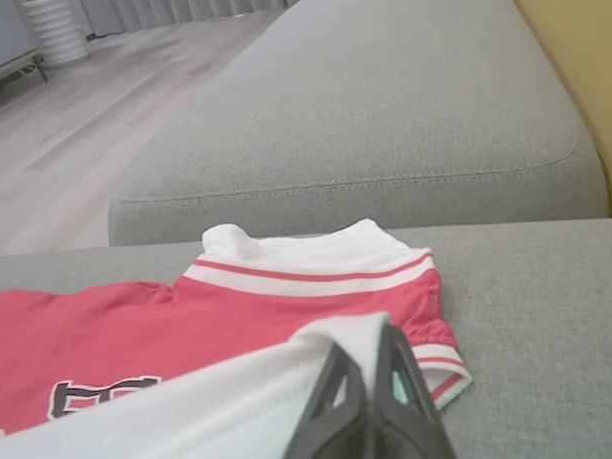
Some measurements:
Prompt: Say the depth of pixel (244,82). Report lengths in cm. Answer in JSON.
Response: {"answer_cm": 76.2}

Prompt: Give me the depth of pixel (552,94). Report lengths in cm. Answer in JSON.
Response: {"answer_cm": 56.4}

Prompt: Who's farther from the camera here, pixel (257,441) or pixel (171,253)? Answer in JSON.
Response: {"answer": "pixel (171,253)"}

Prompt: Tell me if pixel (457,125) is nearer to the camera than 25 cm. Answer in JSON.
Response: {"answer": false}

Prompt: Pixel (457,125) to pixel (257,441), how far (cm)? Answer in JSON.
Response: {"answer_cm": 46.6}

